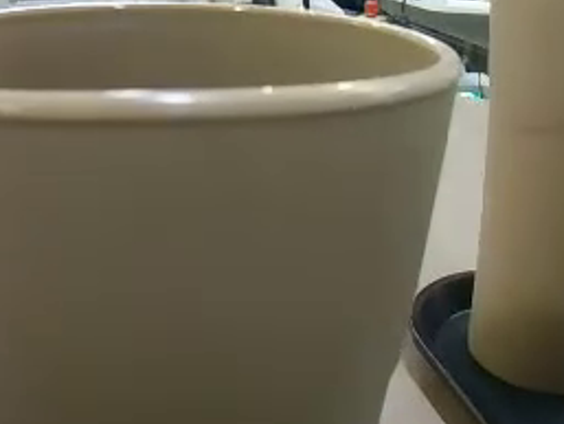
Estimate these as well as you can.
Taking 3.9cm as the threshold, is the surface at (407, 262) beyond it from the camera? Yes or no?
Yes.
how far away is the surface at (547, 99) from the camera in this shot
Answer in centimetres. Reply in plain English.
The camera is 26.4cm from the surface at (547, 99).
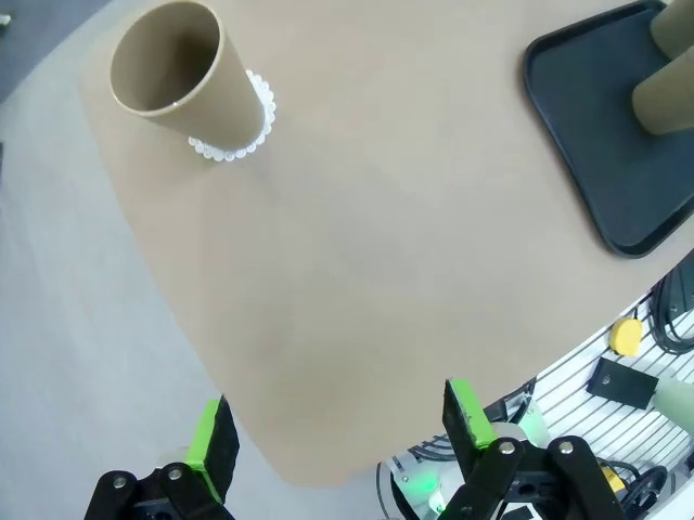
Taking 20cm as the threshold, is the cup near (185, 76) beyond it from the camera? Yes or no?
Yes.
how far away is the tray near (607, 142) from the camera in this shot
Answer in centimetres. Reply in plain English.
The camera is 35.0cm from the tray near (607, 142).
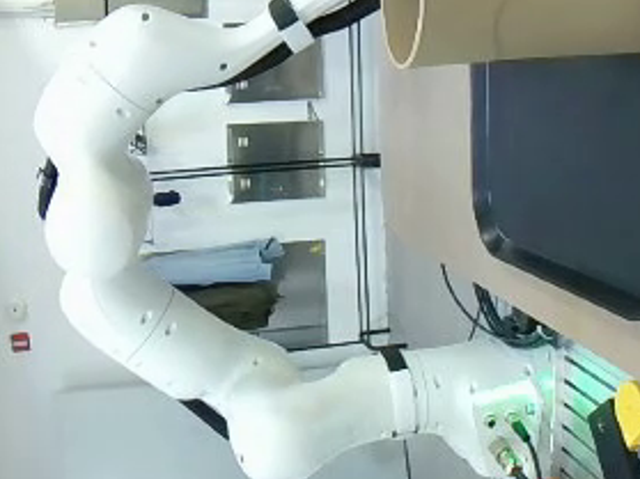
Taking 100cm as the threshold, is the tray near (588, 159) beyond it from the camera? Yes or no?
No.
how far away is the surface at (627, 450) from the camera in this shot
Answer in centimetres. Reply in plain English.
The camera is 79.4cm from the surface at (627, 450).
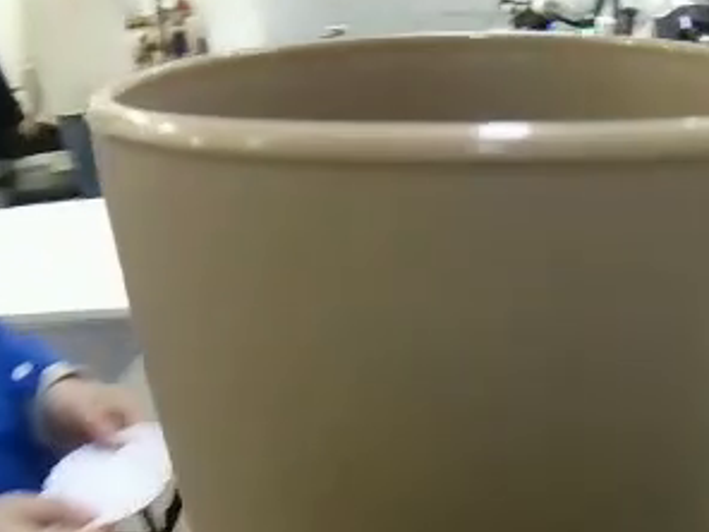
Taking 72cm as the threshold, is the coaster near (111, 480) beyond it from the camera? Yes or no?
No.
how far away is the surface at (274, 327) from the camera in this shot
Answer in centimetres. Reply in plain English.
The camera is 6.5cm from the surface at (274, 327).
